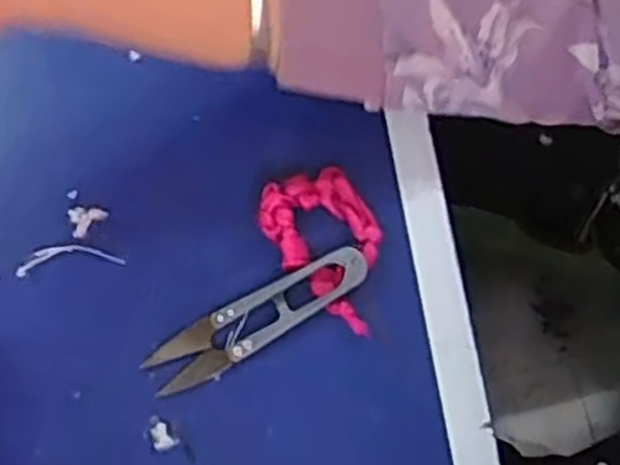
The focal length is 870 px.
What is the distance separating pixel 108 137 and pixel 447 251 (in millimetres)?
165

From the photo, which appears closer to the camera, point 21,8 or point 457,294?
point 21,8

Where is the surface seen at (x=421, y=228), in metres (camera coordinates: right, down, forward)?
(0.049, -0.002, 0.385)

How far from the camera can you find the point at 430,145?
387 mm

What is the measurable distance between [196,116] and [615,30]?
0.186 metres

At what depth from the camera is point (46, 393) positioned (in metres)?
0.378

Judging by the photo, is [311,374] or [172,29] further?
[311,374]

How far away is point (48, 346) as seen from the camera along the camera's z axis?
15.01 inches

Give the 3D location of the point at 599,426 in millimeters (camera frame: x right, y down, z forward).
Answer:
(296, 198, 882)

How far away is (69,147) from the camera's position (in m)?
0.409

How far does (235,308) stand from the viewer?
0.378 metres

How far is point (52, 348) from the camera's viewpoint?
0.381 metres

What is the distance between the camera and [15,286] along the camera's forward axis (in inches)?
15.22

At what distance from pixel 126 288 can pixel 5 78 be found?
120mm

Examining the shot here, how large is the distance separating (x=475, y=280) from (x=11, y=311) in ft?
1.984

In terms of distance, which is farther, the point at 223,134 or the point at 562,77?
the point at 223,134

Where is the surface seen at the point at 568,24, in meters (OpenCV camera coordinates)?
(0.103, -0.083, 0.343)

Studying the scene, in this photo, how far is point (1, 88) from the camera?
0.415 m

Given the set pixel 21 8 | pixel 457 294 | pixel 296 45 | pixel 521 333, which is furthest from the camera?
pixel 521 333

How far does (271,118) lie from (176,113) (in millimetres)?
46

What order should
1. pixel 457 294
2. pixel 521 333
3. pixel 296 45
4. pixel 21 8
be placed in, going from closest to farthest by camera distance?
pixel 21 8
pixel 296 45
pixel 457 294
pixel 521 333

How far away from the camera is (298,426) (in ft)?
1.205

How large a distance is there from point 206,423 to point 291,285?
0.069m
